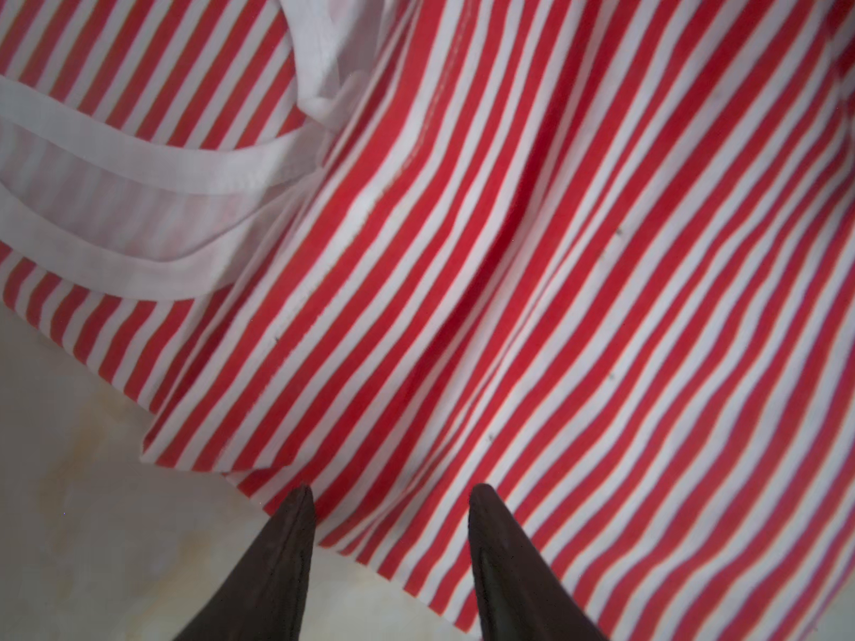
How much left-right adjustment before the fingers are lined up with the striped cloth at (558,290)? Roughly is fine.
Right: 0.05 m
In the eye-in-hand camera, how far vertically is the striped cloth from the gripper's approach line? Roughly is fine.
Up: 0.04 m
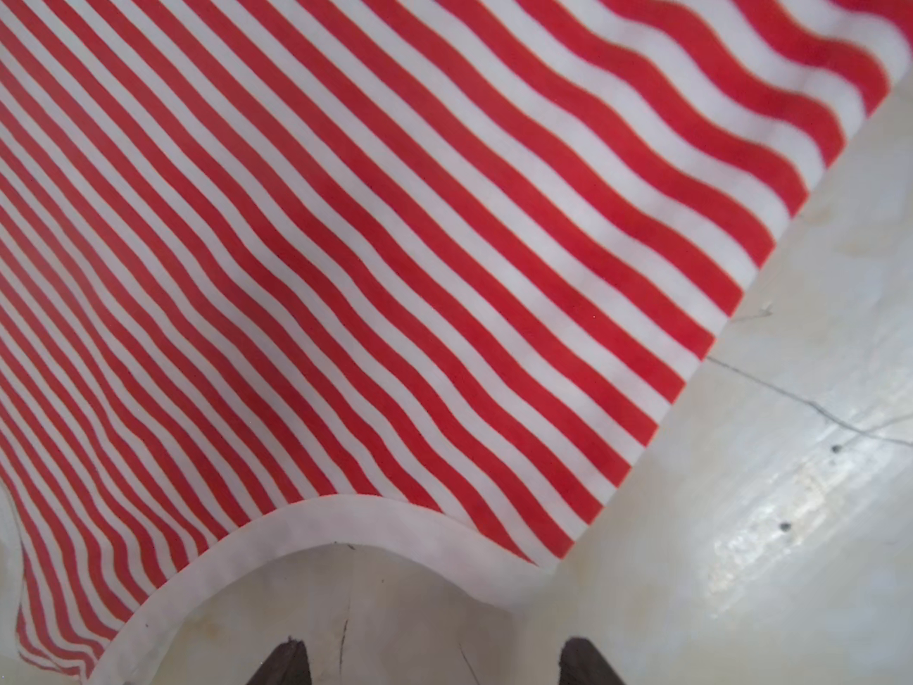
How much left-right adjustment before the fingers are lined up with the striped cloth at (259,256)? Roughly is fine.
Left: 0.05 m
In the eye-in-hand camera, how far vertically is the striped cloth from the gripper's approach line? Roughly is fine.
Up: 0.06 m
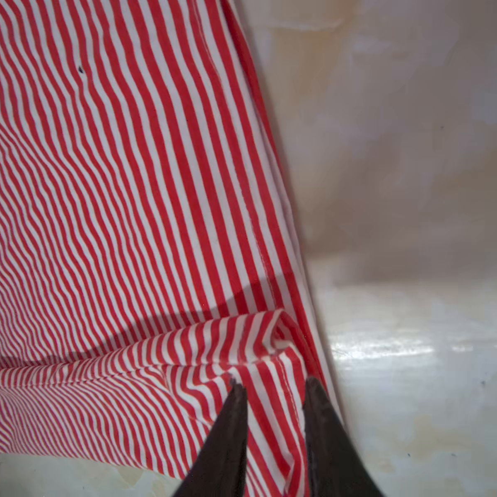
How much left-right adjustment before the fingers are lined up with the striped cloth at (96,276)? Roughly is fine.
Left: 0.11 m
